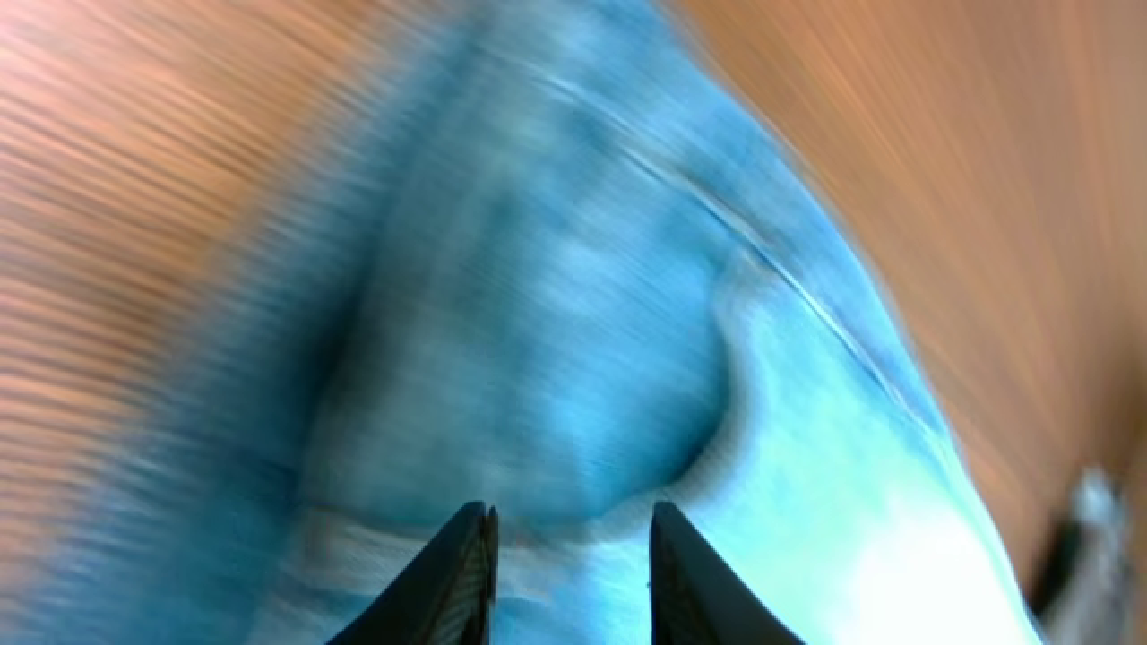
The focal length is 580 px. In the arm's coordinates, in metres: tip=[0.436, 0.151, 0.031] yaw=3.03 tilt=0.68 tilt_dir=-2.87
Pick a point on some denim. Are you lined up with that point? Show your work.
Denim: pixel (543, 319)
Where the gripper would land if it went straight down: (453, 441)
Error right in the image ≈ 0.024 m
Error up in the image ≈ 0.025 m
Image right, in the arm's axes = (cos(yaw), sin(yaw)) = (cos(3.03), sin(3.03)) = (-0.994, 0.111)
Image up, in the arm's axes = (-sin(yaw), cos(yaw)) = (-0.111, -0.994)
Move = error right × image right + error up × image up = 0.024 × (-0.994, 0.111) + 0.025 × (-0.111, -0.994) = (-0.027, -0.022) m
Goal = tip + move = (0.436, 0.151) + (-0.027, -0.022) = (0.409, 0.129) m
Length of the move = √((-0.027)² + (-0.022)²) = 0.035 m
Lined up (within 0.02 m)? 0.035 ≥ 0.02, so no
